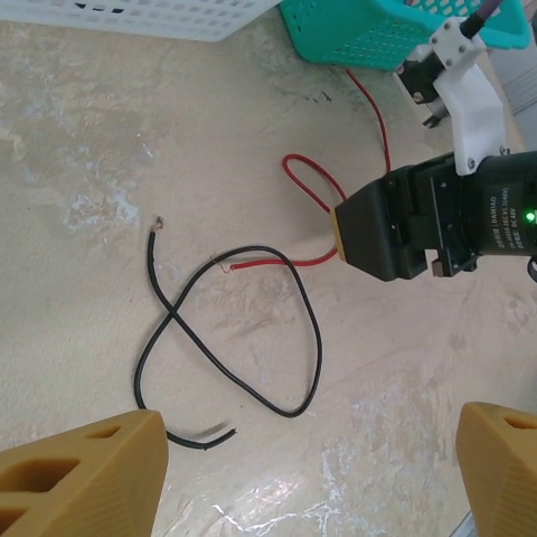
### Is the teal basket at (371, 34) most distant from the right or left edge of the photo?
left

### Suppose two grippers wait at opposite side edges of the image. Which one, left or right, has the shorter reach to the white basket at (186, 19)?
left

